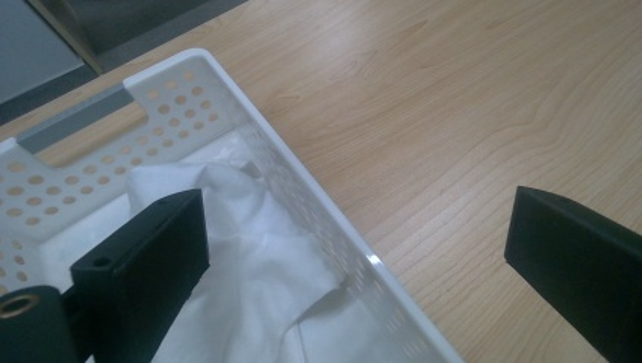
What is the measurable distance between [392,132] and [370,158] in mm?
33

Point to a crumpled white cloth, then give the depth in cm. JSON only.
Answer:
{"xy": [258, 279], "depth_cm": 21.8}

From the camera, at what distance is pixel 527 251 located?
0.08 m

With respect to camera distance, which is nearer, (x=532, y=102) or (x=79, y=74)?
(x=532, y=102)

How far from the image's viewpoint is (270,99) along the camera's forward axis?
1.076ft

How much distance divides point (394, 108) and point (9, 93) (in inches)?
60.16

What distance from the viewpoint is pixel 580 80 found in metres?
0.29

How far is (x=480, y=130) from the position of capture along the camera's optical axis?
280 mm

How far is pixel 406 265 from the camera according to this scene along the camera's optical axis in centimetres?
23.2

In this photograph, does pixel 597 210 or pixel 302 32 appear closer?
pixel 597 210

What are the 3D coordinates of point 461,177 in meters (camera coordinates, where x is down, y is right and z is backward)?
(-0.003, 0.111, -0.260)

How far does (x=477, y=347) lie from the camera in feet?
0.66

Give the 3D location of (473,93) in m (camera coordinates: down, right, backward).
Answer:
(-0.082, 0.139, -0.301)

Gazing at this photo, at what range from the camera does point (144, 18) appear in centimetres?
149.5

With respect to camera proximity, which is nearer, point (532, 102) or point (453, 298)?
point (453, 298)

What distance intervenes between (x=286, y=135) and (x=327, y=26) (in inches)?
6.21

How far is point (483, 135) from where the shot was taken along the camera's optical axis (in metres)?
0.28

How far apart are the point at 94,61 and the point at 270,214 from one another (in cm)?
145.0
